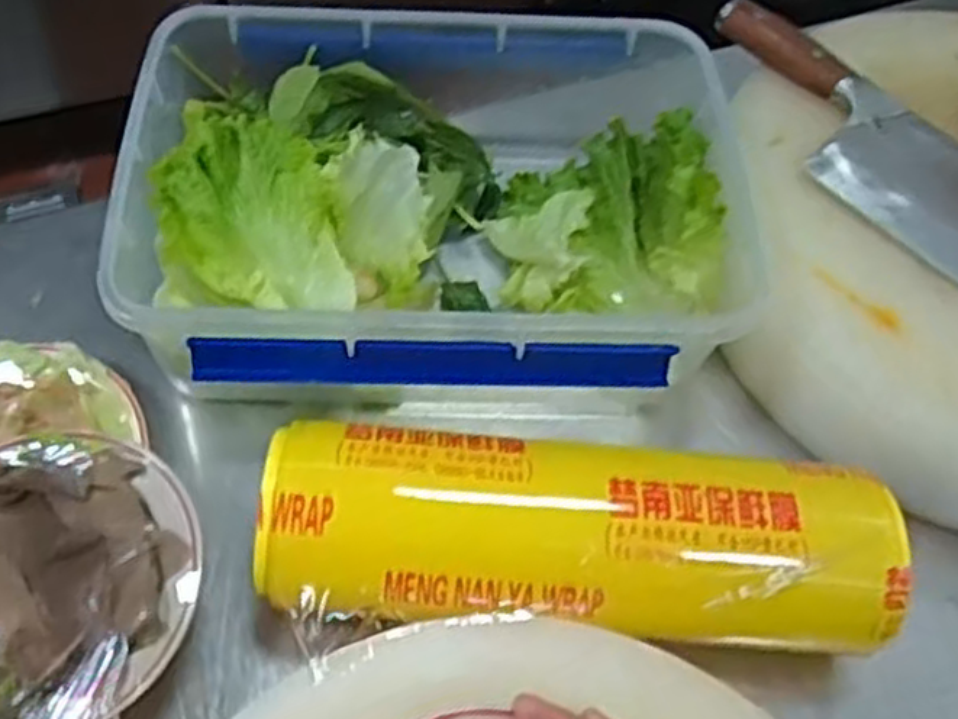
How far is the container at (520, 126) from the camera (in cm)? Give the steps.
Edges: (104, 217), (762, 242)
Real size ≈ 42.1 cm
Apparent size = √((762 - 104)² + (242 - 217)²) = 658 px
Focal length ≈ 1000 px
Depth = focal length · real size / apparent size = 1000 · 42.1 / 658 = 64.0 cm
